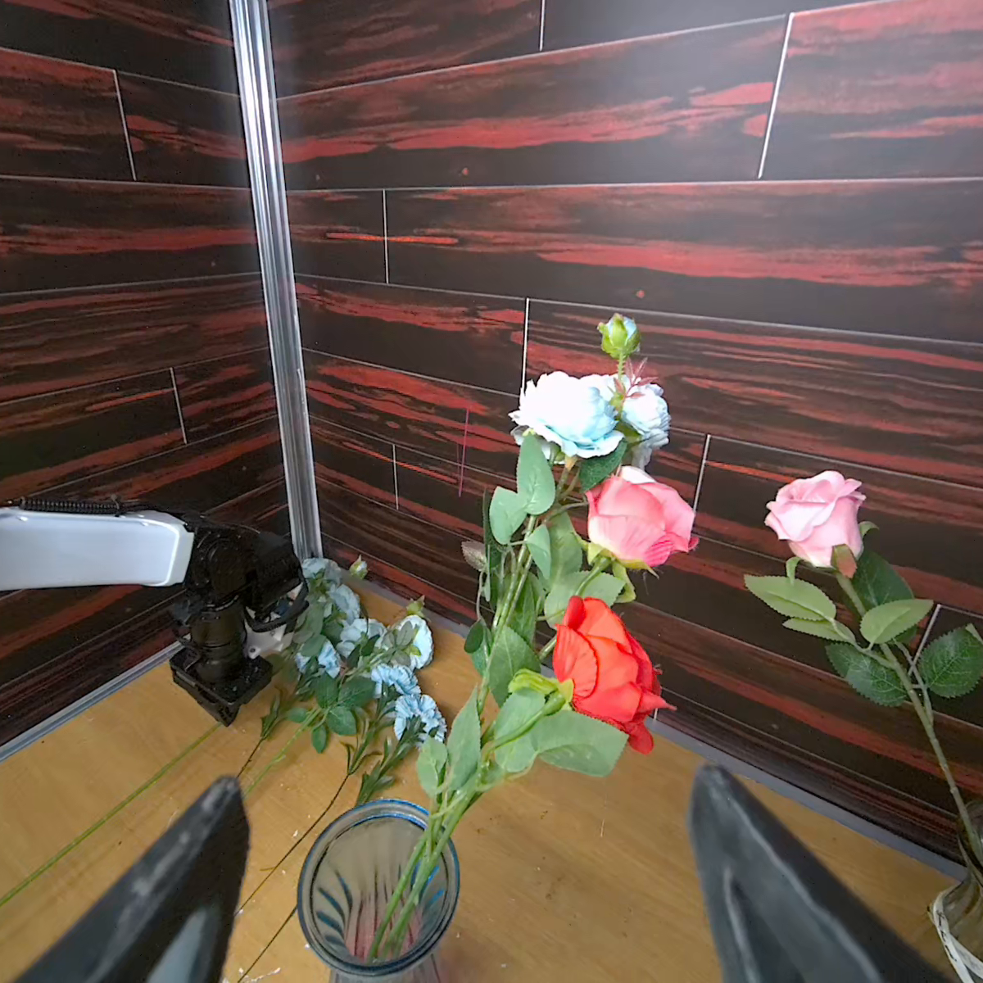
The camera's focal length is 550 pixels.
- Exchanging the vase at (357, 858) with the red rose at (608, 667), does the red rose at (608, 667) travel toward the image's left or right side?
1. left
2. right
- 1. left
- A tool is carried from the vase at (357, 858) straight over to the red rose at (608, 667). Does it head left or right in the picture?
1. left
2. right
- 2. right
